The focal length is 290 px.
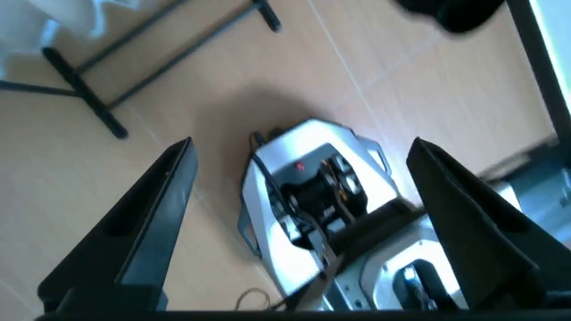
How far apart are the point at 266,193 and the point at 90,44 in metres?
0.870

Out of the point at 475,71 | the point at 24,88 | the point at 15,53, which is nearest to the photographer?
the point at 24,88

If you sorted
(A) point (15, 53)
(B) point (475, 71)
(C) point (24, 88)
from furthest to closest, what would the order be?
1. (B) point (475, 71)
2. (A) point (15, 53)
3. (C) point (24, 88)

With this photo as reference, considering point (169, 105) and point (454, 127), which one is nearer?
point (169, 105)

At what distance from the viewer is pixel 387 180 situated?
44.25 inches

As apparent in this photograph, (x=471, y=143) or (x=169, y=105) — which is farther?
(x=471, y=143)

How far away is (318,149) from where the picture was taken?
1.049m

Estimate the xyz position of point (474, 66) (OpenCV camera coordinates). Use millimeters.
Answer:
(918, -445, 1388)

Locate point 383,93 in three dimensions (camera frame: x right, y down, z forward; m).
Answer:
(0.458, -0.301, 1.329)

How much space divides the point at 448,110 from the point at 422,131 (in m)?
0.167

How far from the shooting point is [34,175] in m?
1.122

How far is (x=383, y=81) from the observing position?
1320 millimetres

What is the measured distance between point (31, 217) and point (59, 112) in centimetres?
42.9

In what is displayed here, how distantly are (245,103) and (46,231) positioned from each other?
947 mm

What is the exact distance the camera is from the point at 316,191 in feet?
3.619

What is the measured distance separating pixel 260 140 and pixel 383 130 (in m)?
0.635

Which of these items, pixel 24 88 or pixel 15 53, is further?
pixel 15 53

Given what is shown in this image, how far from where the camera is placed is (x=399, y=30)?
1.291 metres

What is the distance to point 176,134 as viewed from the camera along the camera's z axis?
1.198 meters

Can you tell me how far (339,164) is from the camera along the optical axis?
111.3 centimetres

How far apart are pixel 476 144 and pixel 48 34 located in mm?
1906

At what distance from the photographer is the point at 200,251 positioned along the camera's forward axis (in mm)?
1272

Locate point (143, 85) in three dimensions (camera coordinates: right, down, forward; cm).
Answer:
(-54.5, -29.1, 114.3)
